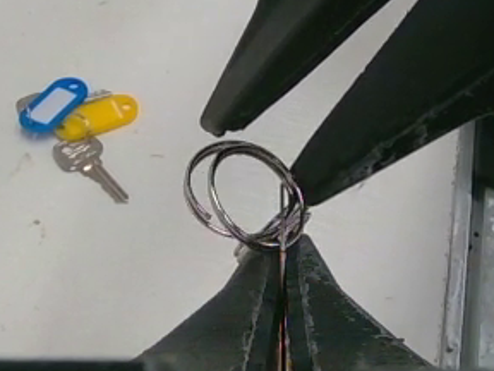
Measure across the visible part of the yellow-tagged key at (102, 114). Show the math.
True size ≈ 4.7 cm
Edges: (55, 129), (136, 105)
Apparent size = sqrt((136 - 55)^2 + (129 - 105)^2) = 84 px
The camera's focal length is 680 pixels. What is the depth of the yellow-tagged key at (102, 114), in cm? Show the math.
Depth = focal length * true size / apparent size = 680 * 4.7 / 84 = 38.0 cm
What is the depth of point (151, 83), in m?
0.405
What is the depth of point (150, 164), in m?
0.373
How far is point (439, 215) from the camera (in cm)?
37.5
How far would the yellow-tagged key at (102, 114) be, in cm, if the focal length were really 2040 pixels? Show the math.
Depth = focal length * true size / apparent size = 2040 * 4.7 / 84 = 114.1 cm
